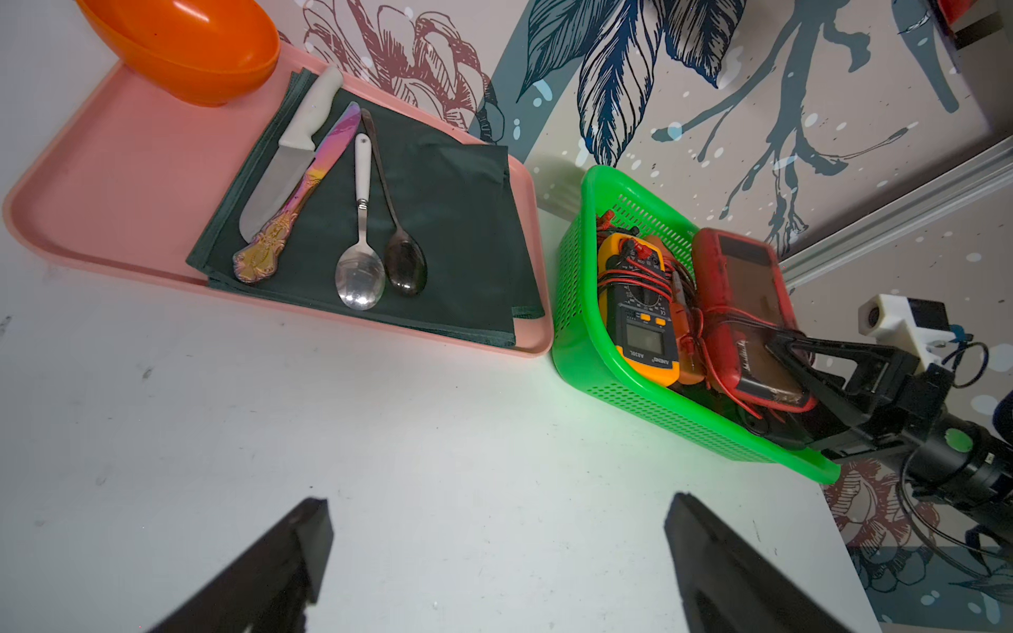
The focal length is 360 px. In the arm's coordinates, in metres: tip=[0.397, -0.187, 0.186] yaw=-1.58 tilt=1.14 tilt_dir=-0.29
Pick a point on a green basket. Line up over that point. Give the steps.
Green basket: pixel (575, 352)
Going straight down, the gripper lands at: (355, 540)
Gap right in the image ≈ 0.153 m
Gap up in the image ≈ 0.138 m
Image right, in the arm's axes = (cos(yaw), sin(yaw)) = (cos(-1.58), sin(-1.58)) = (-0.009, -1.000)
Image up, in the arm's axes = (-sin(yaw), cos(yaw)) = (1.000, -0.009)
Move = gap right · image right + gap up · image up = 0.153 · (-0.009, -1.000) + 0.138 · (1.000, -0.009) = (0.137, -0.154) m
New position = tip + move = (0.397, -0.187) + (0.137, -0.154) = (0.534, -0.341) m
Distance to move = √(0.137² + (-0.154)²) = 0.206 m
Lined up already (within 0.02 m)? 0.206 ≥ 0.02, so no
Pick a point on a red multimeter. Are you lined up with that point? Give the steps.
Red multimeter: pixel (741, 307)
Going straight down, the gripper lands at: (355, 540)
Gap right in the image ≈ 0.293 m
Gap up in the image ≈ 0.182 m
Image right, in the arm's axes = (cos(yaw), sin(yaw)) = (cos(-1.58), sin(-1.58)) = (-0.009, -1.000)
Image up, in the arm's axes = (-sin(yaw), cos(yaw)) = (1.000, -0.009)
Move = gap right · image right + gap up · image up = 0.293 · (-0.009, -1.000) + 0.182 · (1.000, -0.009) = (0.179, -0.295) m
New position = tip + move = (0.397, -0.187) + (0.179, -0.295) = (0.576, -0.482) m
Distance to move = √(0.179² + (-0.295)²) = 0.345 m
Lined up (within 0.02 m)? 0.345 ≥ 0.02, so no
